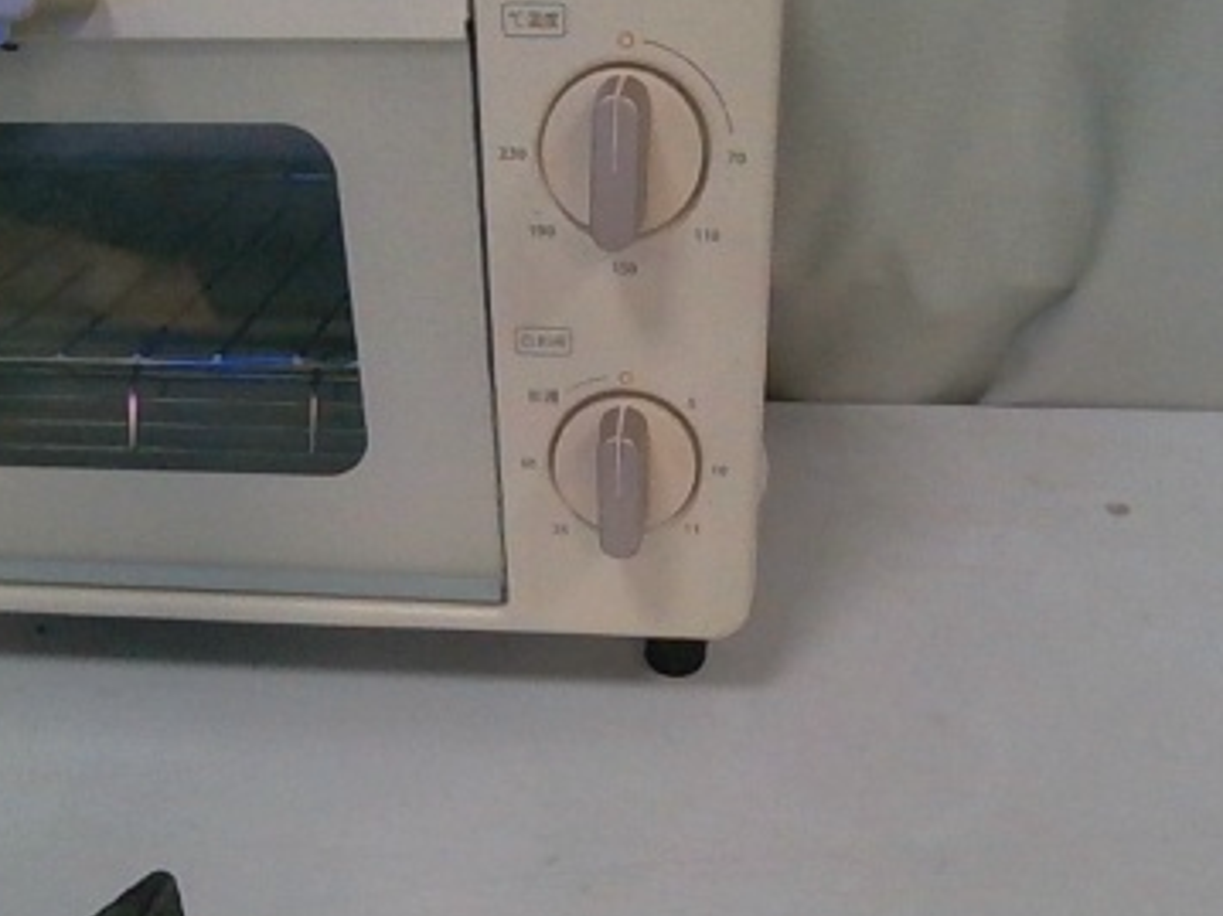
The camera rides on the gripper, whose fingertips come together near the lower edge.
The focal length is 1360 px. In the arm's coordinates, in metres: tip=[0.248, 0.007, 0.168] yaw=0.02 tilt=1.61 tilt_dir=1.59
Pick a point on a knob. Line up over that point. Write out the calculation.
Knob: at (621, 131)
Where the gripper would land: below the picture
Error right in the picture ≈ -0.005 m
Error up in the picture ≈ 0.214 m
Picture right, in the arm's axes = (cos(yaw), sin(yaw)) = (cos(0.02), sin(0.02)) = (1.000, 0.020)
Picture up, in the arm's axes = (-sin(yaw), cos(yaw)) = (-0.020, 1.000)
Move = error right * picture right + error up * picture up = -0.005 * (1.000, 0.020) + 0.214 * (-0.020, 1.000) = (-0.009, 0.214) m
Target = tip + move = (0.248, 0.007) + (-0.009, 0.214) = (0.239, 0.221) m
Distance to move = sqrt((-0.009)^2 + 0.214^2) = 0.214 m
Lined up to begin with (within 0.02 m)? 0.214 >= 0.02, so no
